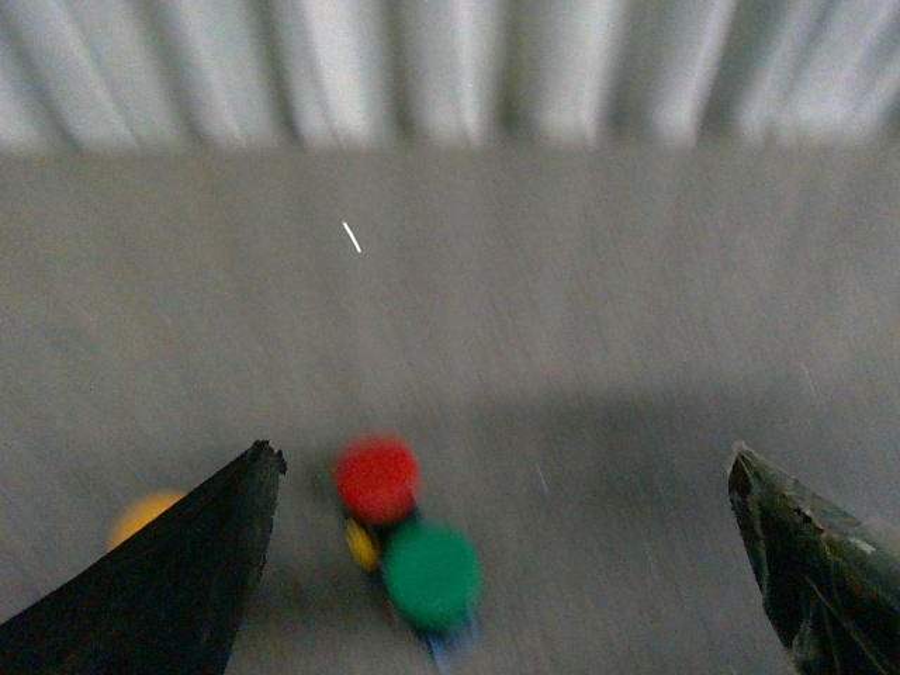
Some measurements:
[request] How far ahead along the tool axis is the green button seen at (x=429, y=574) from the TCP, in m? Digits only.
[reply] 0.064
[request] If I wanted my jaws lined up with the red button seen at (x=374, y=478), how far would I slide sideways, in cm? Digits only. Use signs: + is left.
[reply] +4.2
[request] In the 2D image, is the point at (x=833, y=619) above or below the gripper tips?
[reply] below
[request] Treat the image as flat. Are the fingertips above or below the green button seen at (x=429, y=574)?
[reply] above
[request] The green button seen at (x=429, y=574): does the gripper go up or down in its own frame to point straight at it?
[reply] down
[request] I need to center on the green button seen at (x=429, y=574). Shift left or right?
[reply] left
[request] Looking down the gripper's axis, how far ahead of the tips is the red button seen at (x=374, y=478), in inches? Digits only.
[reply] 4.4
